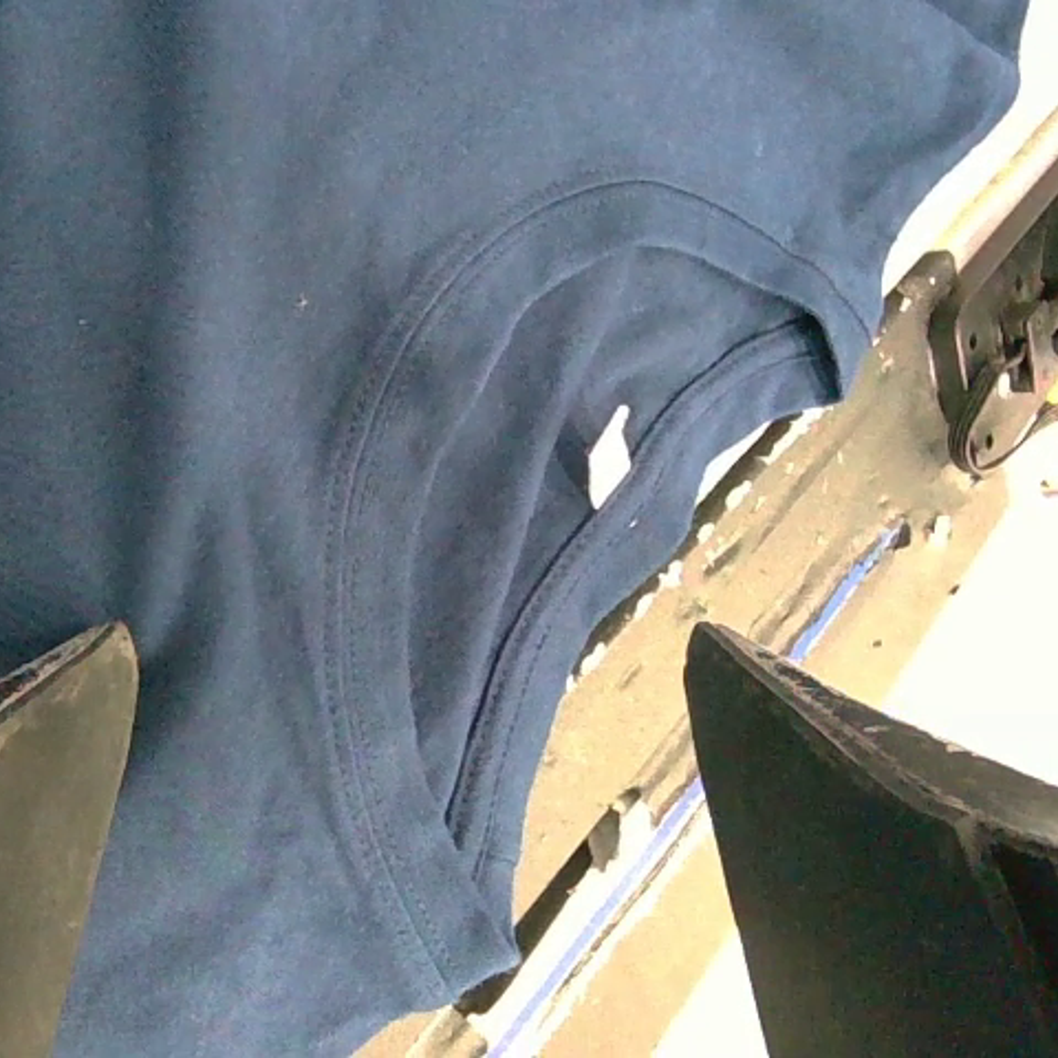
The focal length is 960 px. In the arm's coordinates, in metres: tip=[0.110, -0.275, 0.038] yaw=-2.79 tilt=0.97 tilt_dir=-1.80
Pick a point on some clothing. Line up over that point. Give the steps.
Clothing: pixel (38, 318)
Where the gripper would land: (319, 624)
Error right in the image ~ -0.047 m
Error up in the image ~ 0.050 m
Image right, in the arm's axes = (cos(yaw), sin(yaw)) = (cos(-2.79), sin(-2.79)) = (-0.939, -0.344)
Image up, in the arm's axes = (-sin(yaw), cos(yaw)) = (0.344, -0.939)
Move = error right * image right + error up * image up = -0.047 * (-0.939, -0.344) + 0.050 * (0.344, -0.939) = (0.061, -0.031) m
Target = tip + move = (0.110, -0.275) + (0.061, -0.031) = (0.171, -0.306) m
Length of the move = sqrt(0.061**2 + (-0.031)**2) = 0.068 m
Lined up before the move (within 0.02 m)? 0.068 >= 0.02, so no
